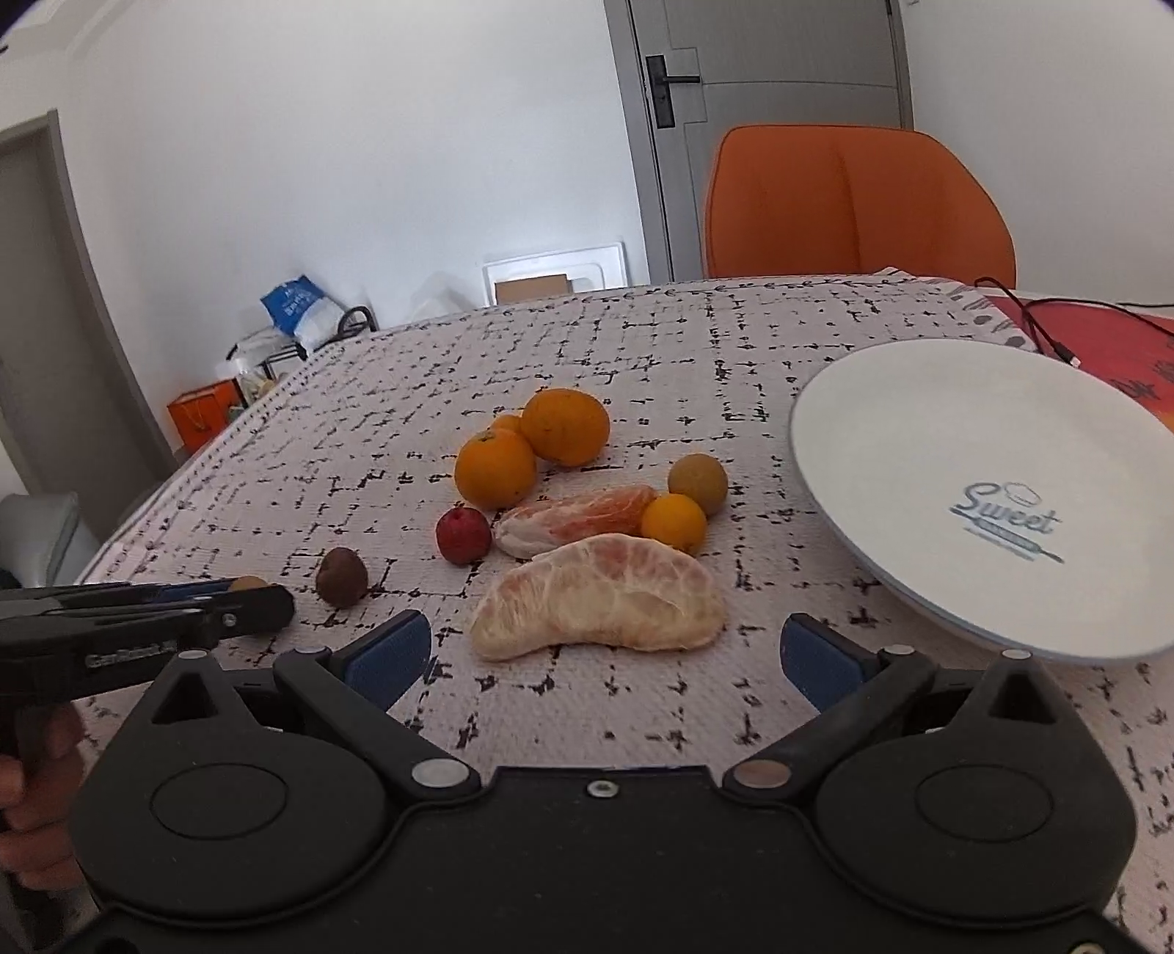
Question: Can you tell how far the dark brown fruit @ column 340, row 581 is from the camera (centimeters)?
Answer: 20.8 centimeters

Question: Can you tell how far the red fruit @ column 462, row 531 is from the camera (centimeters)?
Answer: 22.2 centimeters

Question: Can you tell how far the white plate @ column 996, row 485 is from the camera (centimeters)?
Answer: 19.9 centimeters

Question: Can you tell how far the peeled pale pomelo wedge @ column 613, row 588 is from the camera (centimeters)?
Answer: 18.4 centimeters

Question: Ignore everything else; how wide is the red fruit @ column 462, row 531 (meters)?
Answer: 0.024 meters

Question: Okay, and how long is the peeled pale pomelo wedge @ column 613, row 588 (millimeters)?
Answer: 82 millimeters

